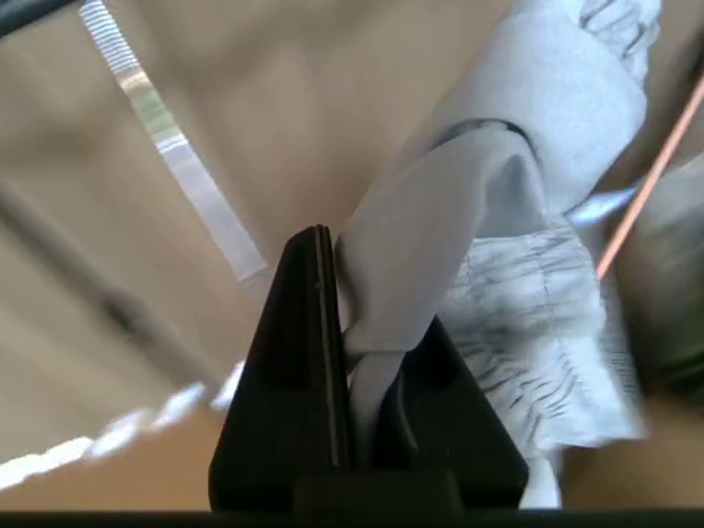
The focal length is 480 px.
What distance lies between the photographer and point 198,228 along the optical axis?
0.68 m

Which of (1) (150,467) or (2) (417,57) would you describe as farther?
(1) (150,467)

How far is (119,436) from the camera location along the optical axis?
1064 mm

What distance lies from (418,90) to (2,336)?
72.1 cm

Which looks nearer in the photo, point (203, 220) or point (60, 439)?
point (203, 220)

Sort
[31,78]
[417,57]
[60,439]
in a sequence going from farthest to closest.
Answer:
[60,439]
[417,57]
[31,78]

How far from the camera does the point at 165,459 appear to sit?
111.2cm

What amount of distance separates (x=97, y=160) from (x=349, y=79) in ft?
1.09

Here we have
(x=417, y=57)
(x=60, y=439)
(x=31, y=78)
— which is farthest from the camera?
(x=60, y=439)

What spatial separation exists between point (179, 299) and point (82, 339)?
170mm

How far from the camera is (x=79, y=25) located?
1.399 feet

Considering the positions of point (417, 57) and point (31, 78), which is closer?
point (31, 78)

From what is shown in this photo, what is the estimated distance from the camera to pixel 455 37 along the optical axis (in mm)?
664

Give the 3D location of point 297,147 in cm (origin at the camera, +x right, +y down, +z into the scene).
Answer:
(-8.0, -16.5, 67.1)

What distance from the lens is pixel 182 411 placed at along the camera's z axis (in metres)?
1.10

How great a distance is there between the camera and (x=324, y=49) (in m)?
0.58

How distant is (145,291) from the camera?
74.4 centimetres

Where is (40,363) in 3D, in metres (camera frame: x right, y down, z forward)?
(-0.525, 0.167, 0.749)

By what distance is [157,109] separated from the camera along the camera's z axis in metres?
0.53

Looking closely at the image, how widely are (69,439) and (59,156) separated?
0.75 meters

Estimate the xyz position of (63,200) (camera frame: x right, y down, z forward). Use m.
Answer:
(-0.363, -0.081, 0.564)

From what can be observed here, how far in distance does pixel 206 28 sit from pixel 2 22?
0.28 metres

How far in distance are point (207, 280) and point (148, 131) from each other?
29.7cm
